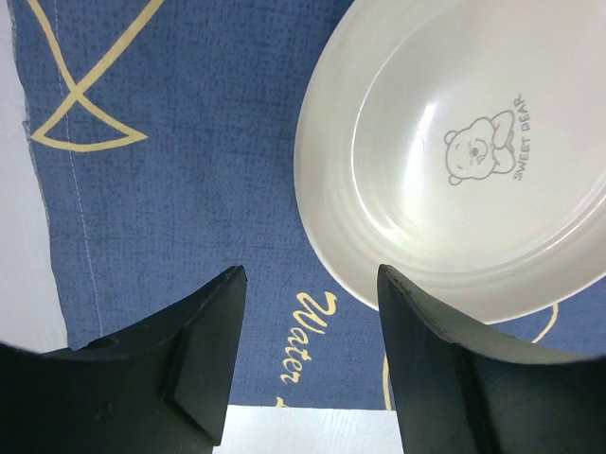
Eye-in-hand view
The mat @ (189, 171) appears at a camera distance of 17.9 cm.
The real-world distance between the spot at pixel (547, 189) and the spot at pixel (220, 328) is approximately 18.7 cm.
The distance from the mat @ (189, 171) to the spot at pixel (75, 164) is 5.3 cm.
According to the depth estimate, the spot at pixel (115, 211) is 18.8 cm from the camera.
